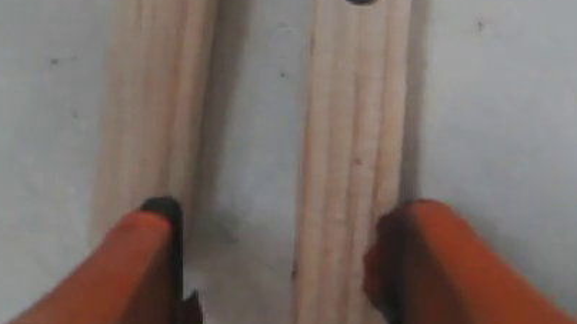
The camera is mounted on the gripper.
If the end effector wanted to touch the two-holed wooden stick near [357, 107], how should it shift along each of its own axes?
right by 1.1 cm, up by 2.3 cm, forward by 0.8 cm

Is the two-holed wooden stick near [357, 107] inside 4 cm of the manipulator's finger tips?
yes

